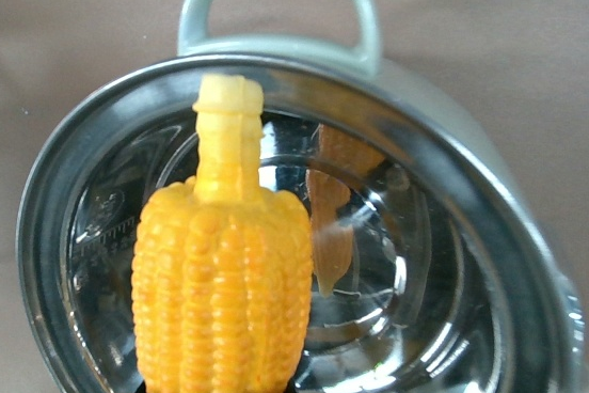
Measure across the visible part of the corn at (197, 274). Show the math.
Real size ≈ 5.0 cm
Edge pixels: (132, 274), (311, 274)
Size in the image = 311 - 132 = 179 px
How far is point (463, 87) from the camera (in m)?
0.23
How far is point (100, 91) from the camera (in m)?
0.15
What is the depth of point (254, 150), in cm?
11.9
